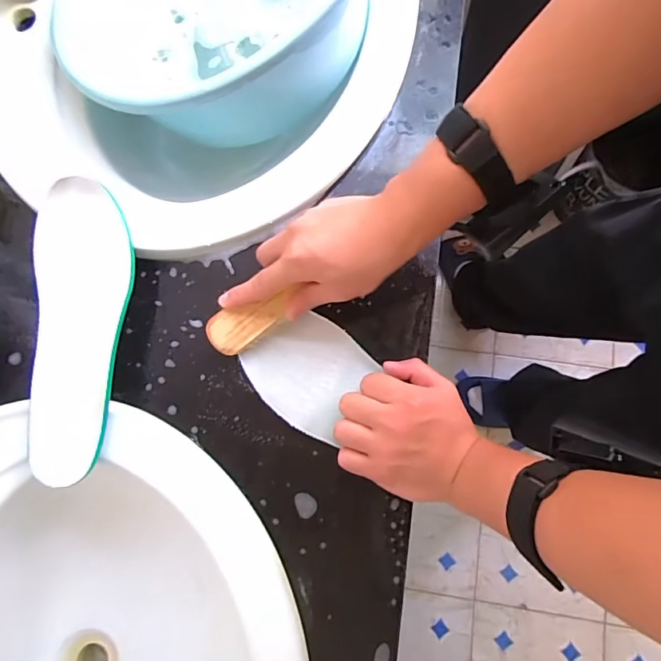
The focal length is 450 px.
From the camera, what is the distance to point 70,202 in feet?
1.35

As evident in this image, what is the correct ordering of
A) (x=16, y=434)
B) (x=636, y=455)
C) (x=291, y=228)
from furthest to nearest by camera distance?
(x=16, y=434) → (x=291, y=228) → (x=636, y=455)

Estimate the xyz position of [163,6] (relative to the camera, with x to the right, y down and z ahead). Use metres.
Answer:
(-0.181, -0.350, 0.482)

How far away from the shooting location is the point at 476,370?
115.8 centimetres

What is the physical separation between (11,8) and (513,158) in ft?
1.79

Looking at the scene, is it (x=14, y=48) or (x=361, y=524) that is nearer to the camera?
(x=361, y=524)

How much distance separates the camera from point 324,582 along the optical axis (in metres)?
0.37

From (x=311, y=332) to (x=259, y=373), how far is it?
5.9 cm

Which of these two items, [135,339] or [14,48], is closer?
[135,339]

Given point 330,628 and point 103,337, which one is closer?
point 330,628

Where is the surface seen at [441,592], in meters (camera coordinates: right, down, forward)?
(0.265, 0.623, 1.059)

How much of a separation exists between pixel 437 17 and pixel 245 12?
0.669 ft

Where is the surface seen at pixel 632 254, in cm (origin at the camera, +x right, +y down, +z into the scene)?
(33.2, -8.4, 49.0)

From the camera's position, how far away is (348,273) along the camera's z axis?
33.5 centimetres

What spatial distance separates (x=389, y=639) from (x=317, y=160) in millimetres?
425

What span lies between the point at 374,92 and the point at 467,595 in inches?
43.07

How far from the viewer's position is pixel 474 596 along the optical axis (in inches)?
41.27

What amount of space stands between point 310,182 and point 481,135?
188 mm

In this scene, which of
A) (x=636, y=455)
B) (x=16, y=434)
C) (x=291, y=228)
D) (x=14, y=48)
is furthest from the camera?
(x=14, y=48)

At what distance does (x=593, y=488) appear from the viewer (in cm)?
24.8

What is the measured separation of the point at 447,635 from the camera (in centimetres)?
104.0

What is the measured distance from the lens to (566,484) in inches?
10.41

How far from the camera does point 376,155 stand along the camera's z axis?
0.44m
